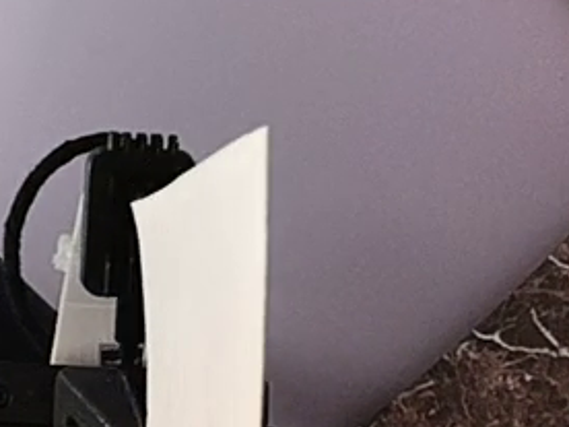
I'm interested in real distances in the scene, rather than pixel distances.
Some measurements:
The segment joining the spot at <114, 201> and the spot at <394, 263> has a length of 0.576 metres.
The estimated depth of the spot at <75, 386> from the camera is 0.192 metres.
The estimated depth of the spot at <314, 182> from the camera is 0.734 metres.
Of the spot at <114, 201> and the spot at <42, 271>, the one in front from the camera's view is the spot at <114, 201>.
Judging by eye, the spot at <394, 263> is 0.769 metres from the camera.
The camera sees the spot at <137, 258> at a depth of 0.228 metres.
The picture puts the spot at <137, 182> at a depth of 0.226 metres.
